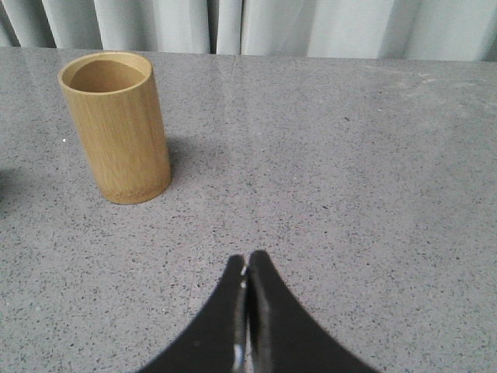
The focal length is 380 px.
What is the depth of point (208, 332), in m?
0.073
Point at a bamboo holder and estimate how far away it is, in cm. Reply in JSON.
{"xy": [135, 178], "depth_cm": 36.6}
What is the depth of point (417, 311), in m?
0.308
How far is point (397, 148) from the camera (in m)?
0.468
